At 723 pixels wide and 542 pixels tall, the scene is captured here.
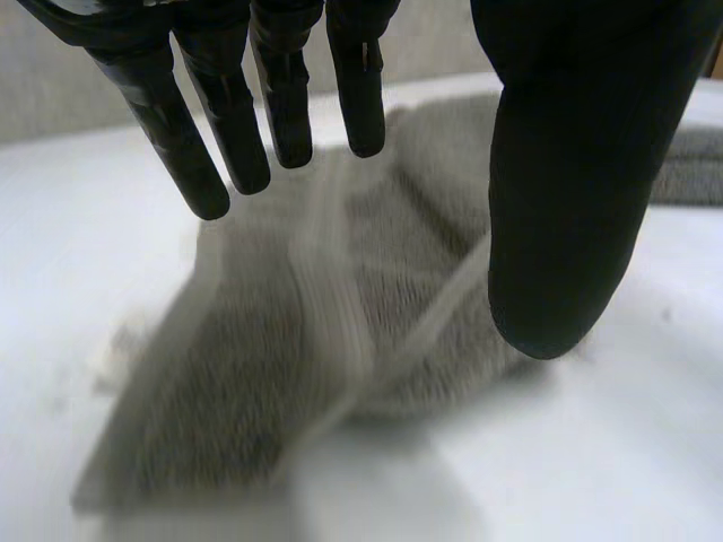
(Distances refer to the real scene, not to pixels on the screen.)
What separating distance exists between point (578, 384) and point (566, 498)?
0.234 feet

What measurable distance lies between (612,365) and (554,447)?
73 millimetres

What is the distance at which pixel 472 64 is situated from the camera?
2.866 ft

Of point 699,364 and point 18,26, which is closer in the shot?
point 699,364

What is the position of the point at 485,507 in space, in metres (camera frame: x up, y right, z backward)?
(-0.110, 0.058, -0.208)

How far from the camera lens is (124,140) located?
593 millimetres

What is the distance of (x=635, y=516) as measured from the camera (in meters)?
0.201

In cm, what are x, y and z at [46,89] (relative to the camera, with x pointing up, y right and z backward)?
(25.4, -43.3, -60.3)

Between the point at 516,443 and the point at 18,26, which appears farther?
the point at 18,26

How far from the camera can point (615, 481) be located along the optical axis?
214 millimetres

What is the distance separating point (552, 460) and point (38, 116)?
74.3cm

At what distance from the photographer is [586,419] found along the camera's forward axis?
0.791ft

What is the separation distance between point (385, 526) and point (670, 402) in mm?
172

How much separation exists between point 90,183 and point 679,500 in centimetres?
54.8

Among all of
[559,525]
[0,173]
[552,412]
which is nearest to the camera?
[559,525]

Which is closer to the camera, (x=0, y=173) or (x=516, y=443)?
(x=516, y=443)

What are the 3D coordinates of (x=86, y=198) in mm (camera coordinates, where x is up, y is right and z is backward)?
(77, -277, -441)

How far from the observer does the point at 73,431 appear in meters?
0.242

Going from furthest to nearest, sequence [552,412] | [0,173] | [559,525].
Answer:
1. [0,173]
2. [552,412]
3. [559,525]

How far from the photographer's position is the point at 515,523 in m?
0.202

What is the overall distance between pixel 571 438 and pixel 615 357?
0.070 metres

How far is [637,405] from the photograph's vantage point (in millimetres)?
245

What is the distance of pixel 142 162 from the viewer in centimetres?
51.7
